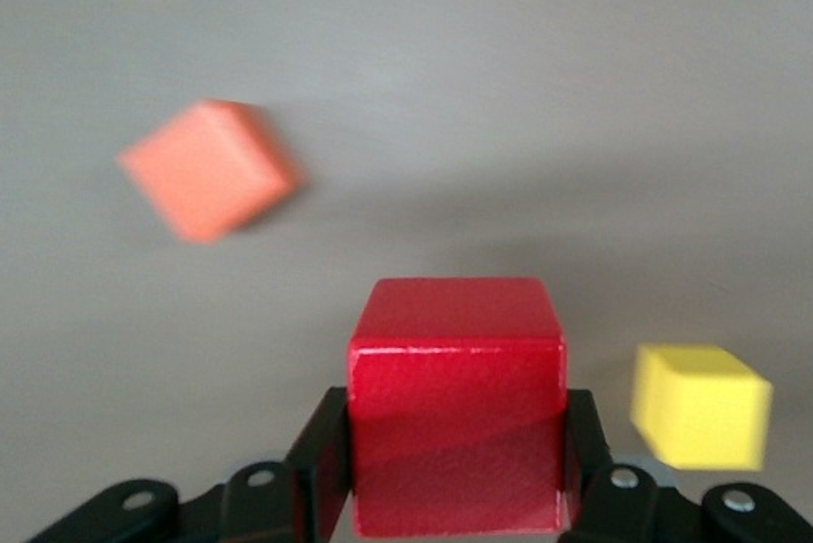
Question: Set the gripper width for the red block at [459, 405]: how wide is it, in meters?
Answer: 0.051 m.

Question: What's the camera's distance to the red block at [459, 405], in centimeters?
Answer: 14.5 cm.

